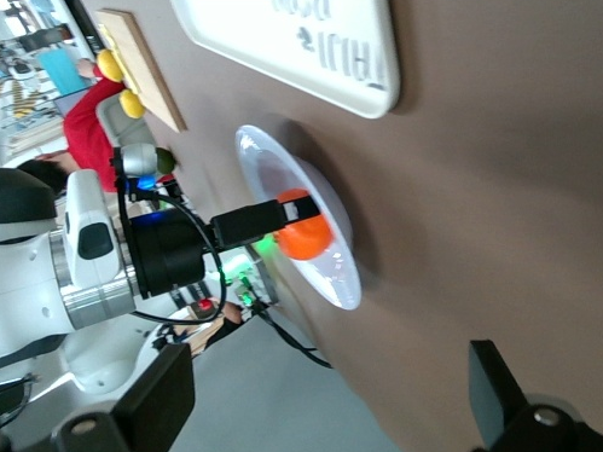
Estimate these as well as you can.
Q1. Which way and how far, horizontally and vertically, to line the fingers up with the plate near (272, 172), in centimeters?
A1. Left: 8.5 cm and up: 2.4 cm

Q2. Given the gripper's current pointing direction, how far ahead of the fingertips is the plate near (272, 172), in centimeters?
A2. Roughly 35.7 cm

